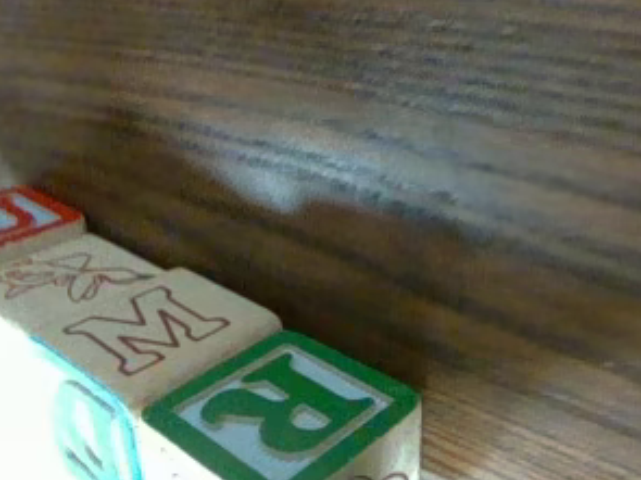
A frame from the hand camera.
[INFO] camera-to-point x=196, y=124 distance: 5 inches
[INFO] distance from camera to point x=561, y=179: 3 inches
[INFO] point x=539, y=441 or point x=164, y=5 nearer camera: point x=539, y=441
